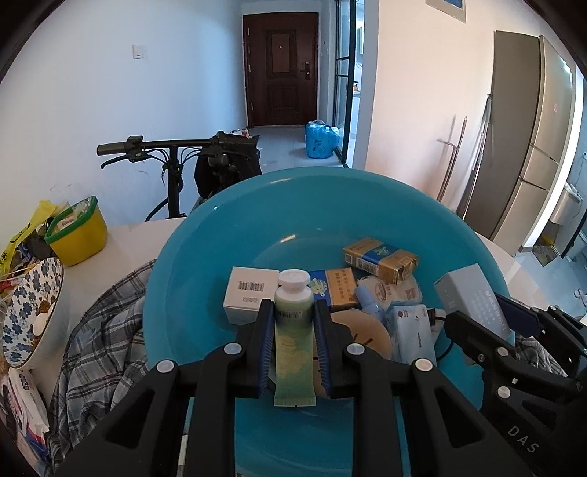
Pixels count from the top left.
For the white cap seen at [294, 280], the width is sixteen millimetres.
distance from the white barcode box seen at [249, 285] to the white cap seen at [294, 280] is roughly one hundred eighteen millimetres
